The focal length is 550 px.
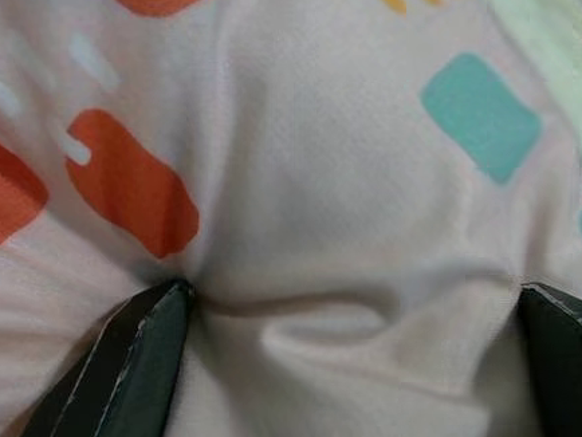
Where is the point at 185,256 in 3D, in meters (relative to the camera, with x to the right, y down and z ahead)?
(-0.018, 0.007, 0.097)

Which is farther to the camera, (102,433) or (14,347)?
(14,347)

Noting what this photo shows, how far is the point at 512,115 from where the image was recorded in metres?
0.108

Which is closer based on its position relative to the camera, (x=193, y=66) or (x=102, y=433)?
(x=102, y=433)

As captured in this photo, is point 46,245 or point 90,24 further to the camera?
point 46,245

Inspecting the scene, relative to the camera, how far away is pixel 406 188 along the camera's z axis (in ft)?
0.298

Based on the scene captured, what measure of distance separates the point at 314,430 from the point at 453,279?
0.115 ft

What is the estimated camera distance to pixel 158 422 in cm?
8.8

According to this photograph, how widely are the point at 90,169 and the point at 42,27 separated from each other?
23 mm

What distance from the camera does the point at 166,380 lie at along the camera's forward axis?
91mm

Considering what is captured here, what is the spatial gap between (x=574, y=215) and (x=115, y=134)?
0.097 metres

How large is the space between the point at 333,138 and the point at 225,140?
1.8 cm

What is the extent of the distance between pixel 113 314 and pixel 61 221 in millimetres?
20

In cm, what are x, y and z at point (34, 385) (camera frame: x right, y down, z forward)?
(-4.1, 2.7, 8.9)

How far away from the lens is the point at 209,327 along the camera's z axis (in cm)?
10.2

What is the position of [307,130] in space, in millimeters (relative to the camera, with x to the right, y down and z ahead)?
(3, -15, 94)

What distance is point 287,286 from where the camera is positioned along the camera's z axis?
0.308 feet

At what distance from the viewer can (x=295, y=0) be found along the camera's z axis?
9.3cm

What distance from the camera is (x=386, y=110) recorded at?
0.093 meters

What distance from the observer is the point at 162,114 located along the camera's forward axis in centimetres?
9.2
